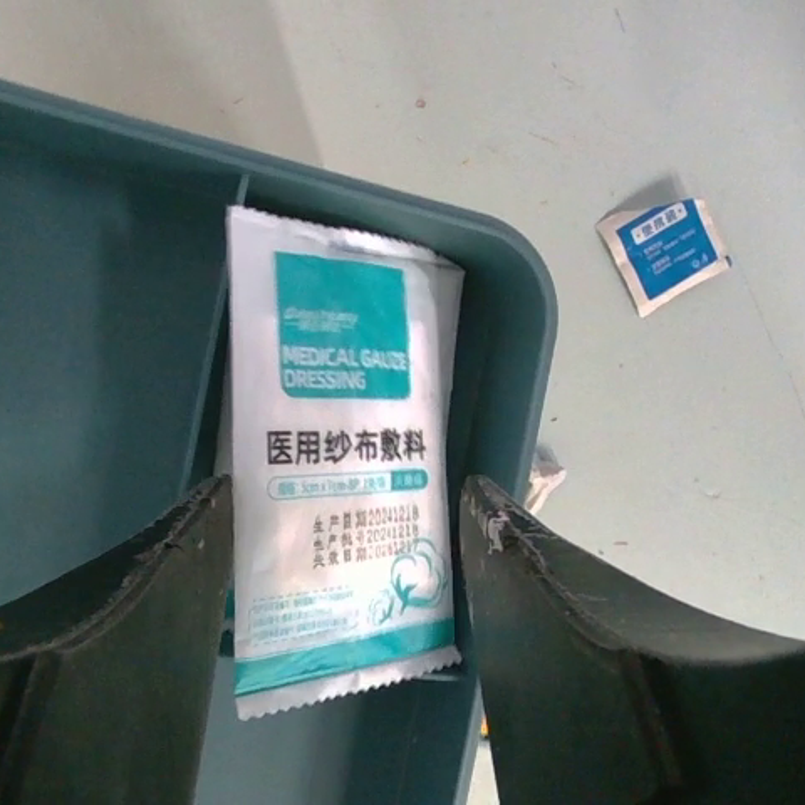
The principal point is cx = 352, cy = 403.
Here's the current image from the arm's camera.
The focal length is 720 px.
Give three numbers, x, y, z, in mm: the position of the white-and-teal gauze dressing packet relative to the camera, with axes x right, y down, z forward.
(-3, 4, 163)
